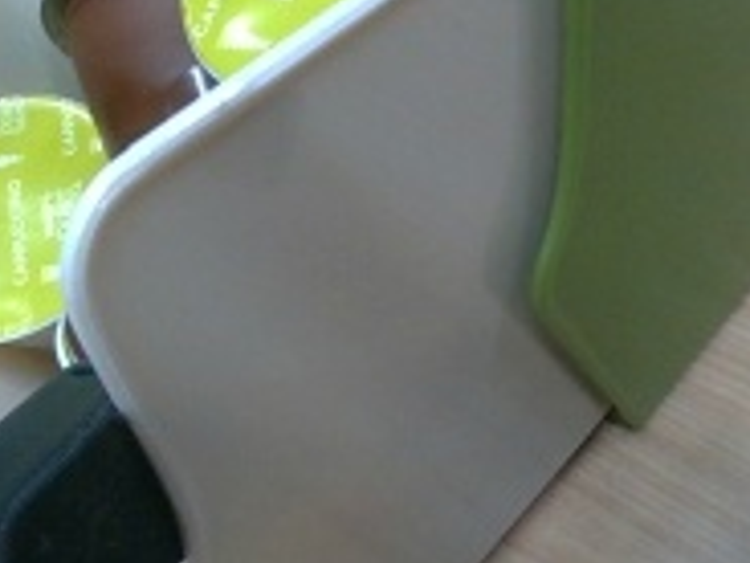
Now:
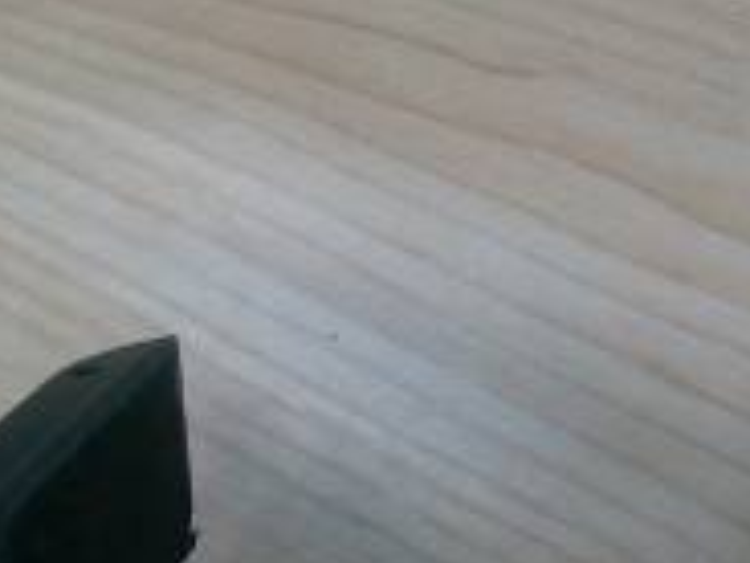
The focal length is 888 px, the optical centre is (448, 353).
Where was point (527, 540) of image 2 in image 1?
out of view
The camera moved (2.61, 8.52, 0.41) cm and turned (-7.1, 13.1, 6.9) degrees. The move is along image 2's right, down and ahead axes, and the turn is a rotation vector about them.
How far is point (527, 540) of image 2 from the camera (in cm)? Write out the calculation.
In image 1: out of view, so can't triangulate
Depth by eye ≈ 10.9 cm
